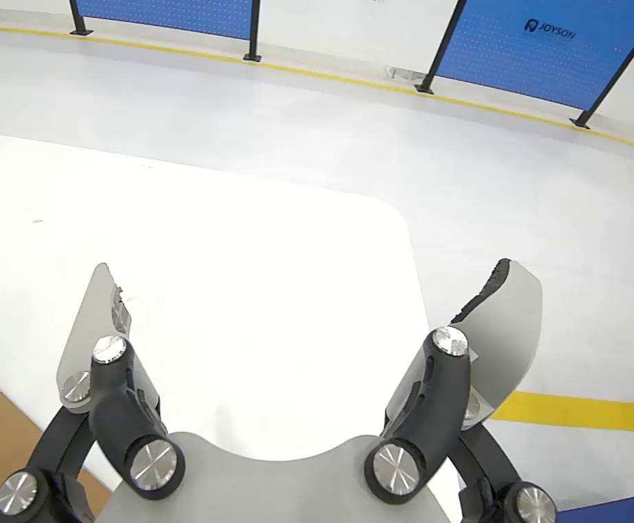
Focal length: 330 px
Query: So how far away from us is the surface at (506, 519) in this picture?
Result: 7.1cm.
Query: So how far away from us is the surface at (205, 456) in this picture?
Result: 6.2cm.
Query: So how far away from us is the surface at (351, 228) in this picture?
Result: 40.6cm.
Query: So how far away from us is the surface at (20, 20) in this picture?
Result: 229.1cm.
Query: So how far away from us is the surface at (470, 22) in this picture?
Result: 231.9cm.
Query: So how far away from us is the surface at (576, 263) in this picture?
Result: 163.6cm.
